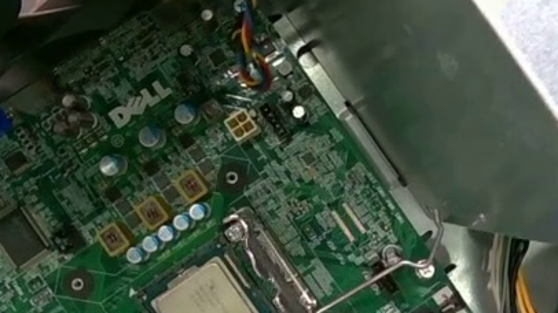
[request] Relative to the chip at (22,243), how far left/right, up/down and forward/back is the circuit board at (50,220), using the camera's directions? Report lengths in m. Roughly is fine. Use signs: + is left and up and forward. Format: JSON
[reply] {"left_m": -0.01, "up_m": 0.01, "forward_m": 0.00}
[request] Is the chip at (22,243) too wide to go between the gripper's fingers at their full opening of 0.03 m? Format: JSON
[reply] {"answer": false}
